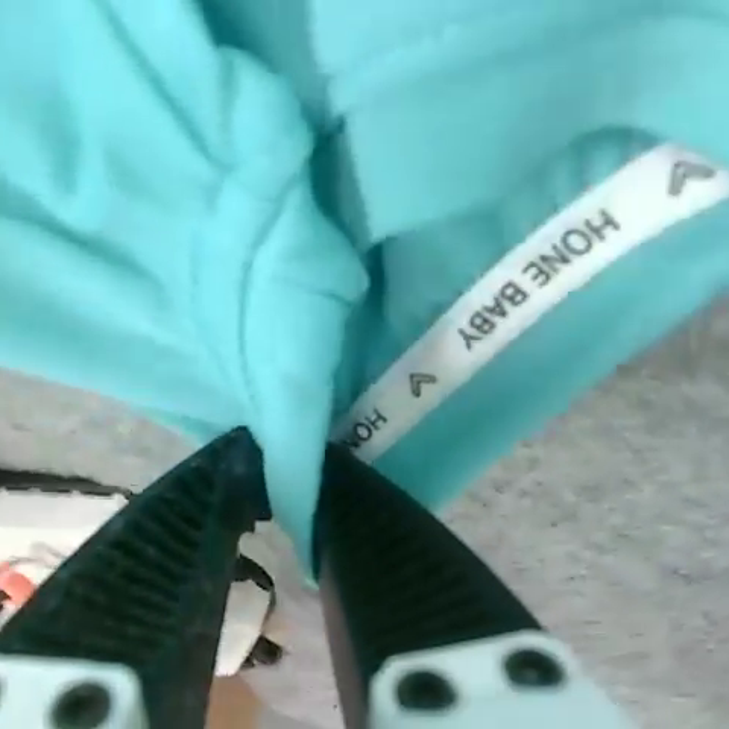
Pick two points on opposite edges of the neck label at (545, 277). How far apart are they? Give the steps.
True span ≈ 7.5 cm
Edges: (335, 431), (705, 161)
Span in pixels = √((705 − 335)² + (431 − 161)²) = 458 px
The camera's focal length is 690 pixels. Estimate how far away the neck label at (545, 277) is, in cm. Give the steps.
Distance from the camera = focal length × true span ÷ span in pixels = 690 × 7.5 ÷ 458 = 11.3 cm
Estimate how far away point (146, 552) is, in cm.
9.8
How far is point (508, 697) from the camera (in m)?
0.07
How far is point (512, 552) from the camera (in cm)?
18.5
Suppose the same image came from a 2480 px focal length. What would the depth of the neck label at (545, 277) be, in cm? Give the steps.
Distance from the camera = focal length × true span ÷ span in pixels = 2480 × 7.5 ÷ 458 = 40.6 cm
